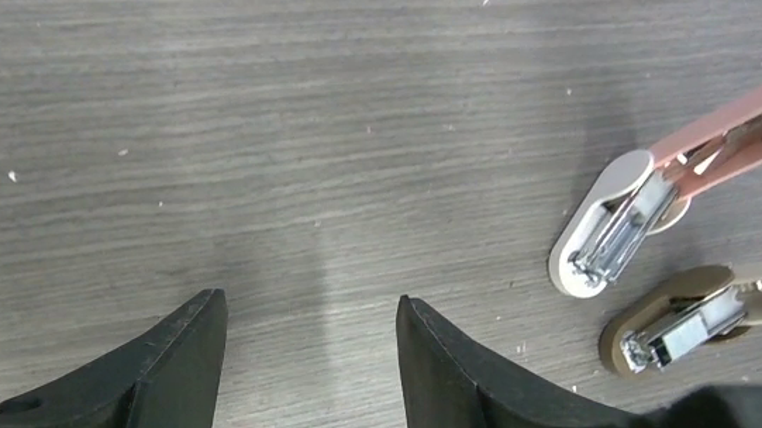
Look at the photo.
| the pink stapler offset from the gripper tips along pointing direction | 0.080 m |
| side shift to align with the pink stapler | 0.139 m right |
